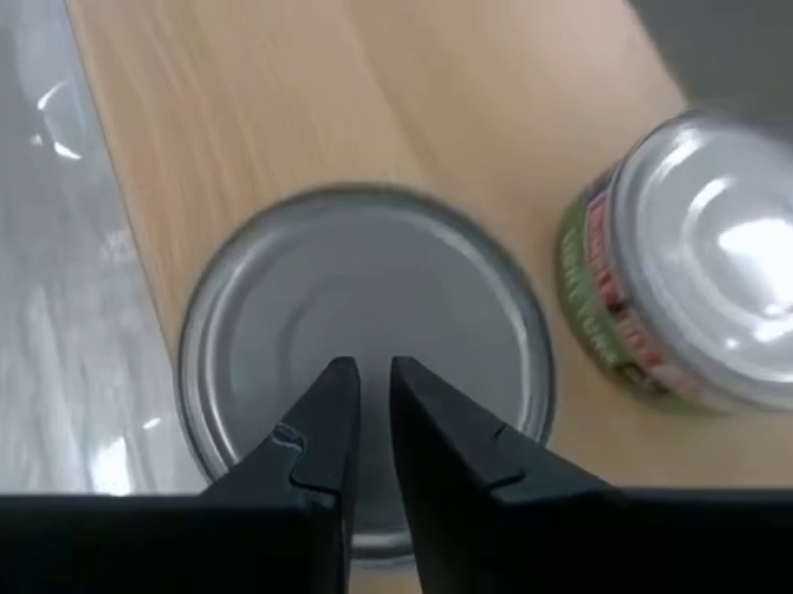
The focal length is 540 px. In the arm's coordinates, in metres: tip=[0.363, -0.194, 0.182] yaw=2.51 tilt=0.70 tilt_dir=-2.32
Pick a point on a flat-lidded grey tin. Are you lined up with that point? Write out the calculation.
Flat-lidded grey tin: pixel (711, 236)
Spot straight below the gripper: (358, 415)
Offset right in the picture ≈ 0.083 m
Offset up in the picture ≈ 0.041 m
Picture right, in the arm's axes = (cos(yaw), sin(yaw)) = (cos(2.51), sin(2.51)) = (-0.807, 0.590)
Picture up, in the arm's axes = (-sin(yaw), cos(yaw)) = (-0.590, -0.807)
Move = offset right × picture right + offset up × picture up = 0.083 × (-0.807, 0.590) + 0.041 × (-0.590, -0.807) = (-0.091, 0.016) m
New position = tip + move = (0.363, -0.194) + (-0.091, 0.016) = (0.272, -0.178) m
Distance to move = √((-0.091)² + 0.016²) = 0.092 m
Lined up (within 0.02 m)? 0.092 ≥ 0.02, so no
